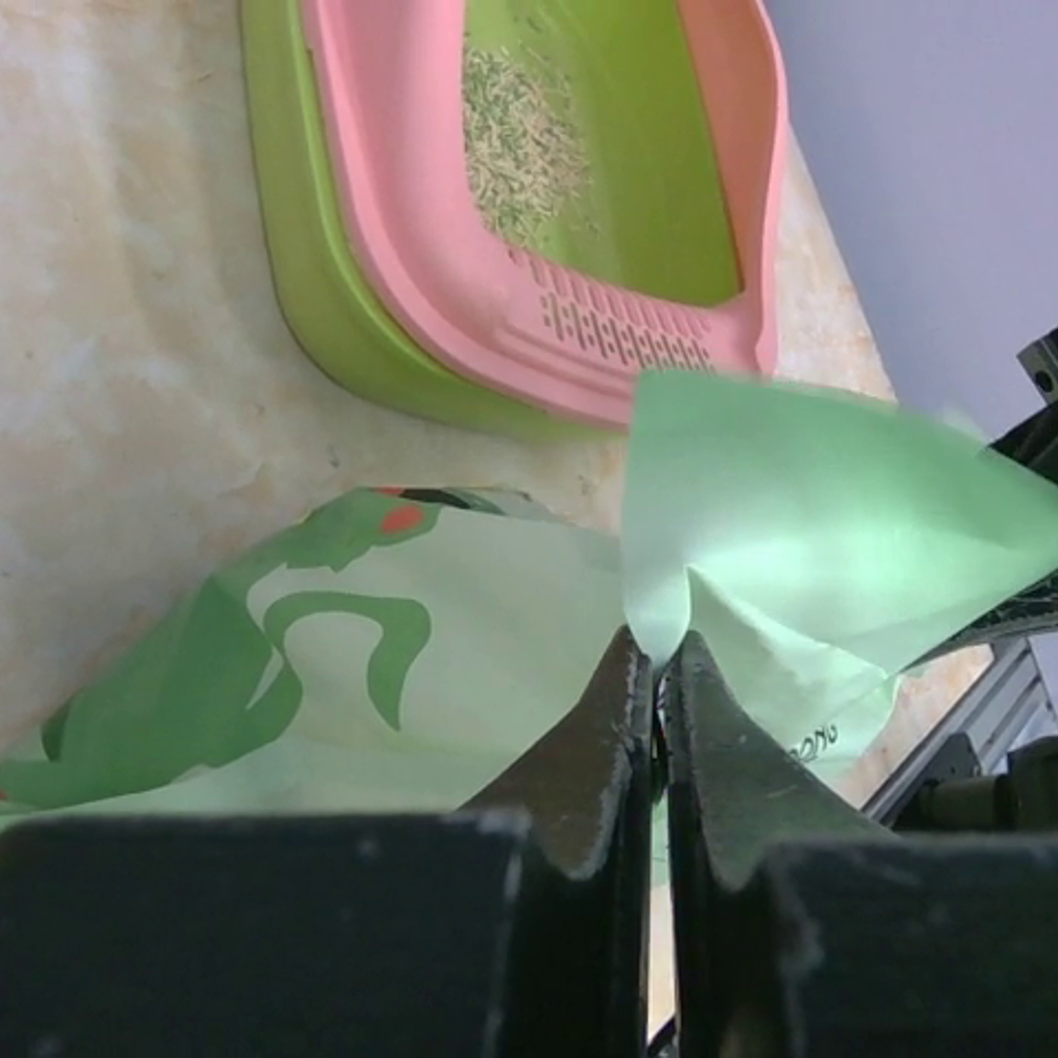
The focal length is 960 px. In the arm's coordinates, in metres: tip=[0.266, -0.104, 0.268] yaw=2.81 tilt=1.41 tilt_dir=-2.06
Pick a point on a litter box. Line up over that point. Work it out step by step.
Litter box: at (587, 309)
Where the gripper would land: (117, 842)
Gap right in the image ≈ 0.107 m
Gap up in the image ≈ 0.229 m
Image right, in the arm's axes = (cos(yaw), sin(yaw)) = (cos(2.81), sin(2.81)) = (-0.946, 0.326)
Image up, in the arm's axes = (-sin(yaw), cos(yaw)) = (-0.326, -0.946)
Move = gap right * image right + gap up * image up = 0.107 * (-0.946, 0.326) + 0.229 * (-0.326, -0.946) = (-0.176, -0.182) m
Goal = tip + move = (0.266, -0.104) + (-0.176, -0.182) = (0.090, -0.286) m
Distance to move = sqrt((-0.176)^2 + (-0.182)^2) = 0.253 m
Already lined up (within 0.02 m)? 0.253 >= 0.02, so no
